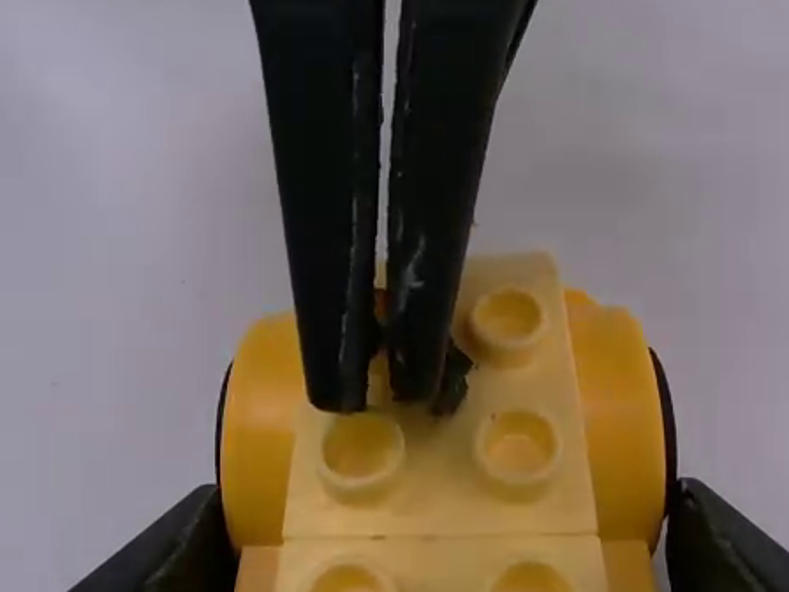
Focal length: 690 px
[request] Please estimate the fingertips' distance from the yellow block build at <441, 520>. I need it in inches.
[reply] 1.1 inches
